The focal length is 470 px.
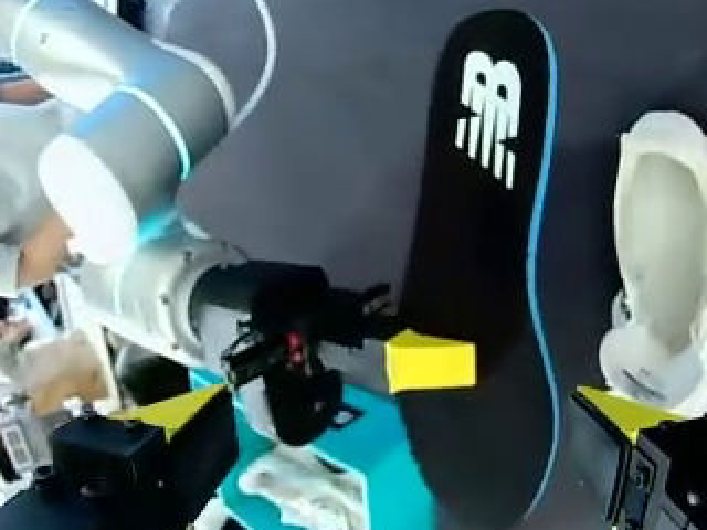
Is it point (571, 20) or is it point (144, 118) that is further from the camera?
point (571, 20)

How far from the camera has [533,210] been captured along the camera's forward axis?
172 mm

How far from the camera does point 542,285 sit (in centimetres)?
43.3

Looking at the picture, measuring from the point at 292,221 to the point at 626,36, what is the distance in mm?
491

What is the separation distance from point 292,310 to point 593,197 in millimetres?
290

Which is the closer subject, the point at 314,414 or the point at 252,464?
the point at 314,414

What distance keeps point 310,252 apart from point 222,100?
314 mm

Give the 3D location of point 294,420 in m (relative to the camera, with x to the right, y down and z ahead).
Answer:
(-0.037, 0.096, 0.277)

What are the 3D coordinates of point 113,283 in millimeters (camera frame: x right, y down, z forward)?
(-198, 19, 350)

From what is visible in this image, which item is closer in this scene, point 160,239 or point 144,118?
point 144,118

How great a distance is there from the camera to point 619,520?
73 mm

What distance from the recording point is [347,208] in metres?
0.585

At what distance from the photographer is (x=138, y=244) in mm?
346

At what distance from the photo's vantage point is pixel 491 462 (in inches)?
8.16

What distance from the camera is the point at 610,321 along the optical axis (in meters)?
0.391

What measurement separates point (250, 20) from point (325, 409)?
0.604 metres

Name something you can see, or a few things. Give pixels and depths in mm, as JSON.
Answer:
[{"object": "insole", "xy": [484, 230], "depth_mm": 189}]

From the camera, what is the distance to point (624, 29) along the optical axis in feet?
1.046
